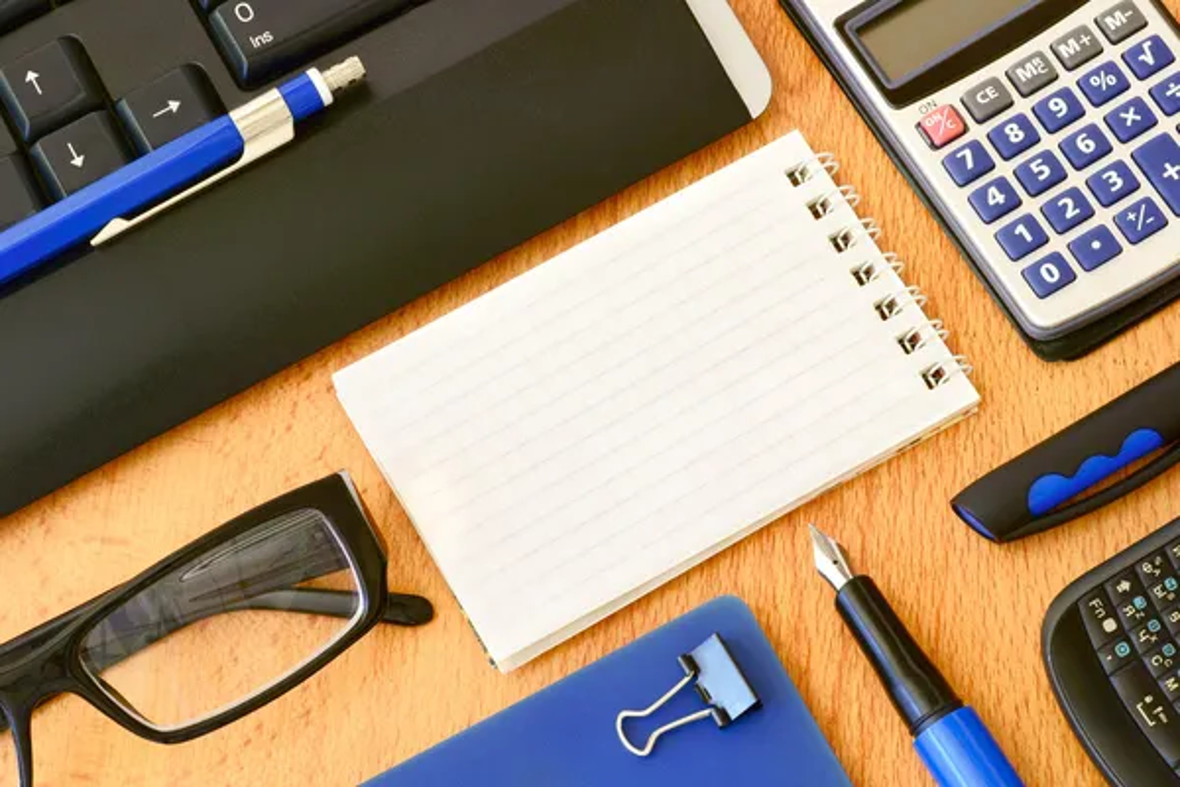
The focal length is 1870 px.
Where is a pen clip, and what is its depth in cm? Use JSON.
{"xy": [256, 140], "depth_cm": 34.3}
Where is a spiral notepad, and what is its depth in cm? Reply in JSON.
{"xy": [655, 394], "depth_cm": 34.9}
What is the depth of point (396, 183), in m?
0.350
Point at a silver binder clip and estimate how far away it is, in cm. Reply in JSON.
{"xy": [708, 687], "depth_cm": 34.0}
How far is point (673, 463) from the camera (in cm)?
34.6
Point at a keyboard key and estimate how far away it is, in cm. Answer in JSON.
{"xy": [170, 107], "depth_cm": 34.0}
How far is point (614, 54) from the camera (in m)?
0.355
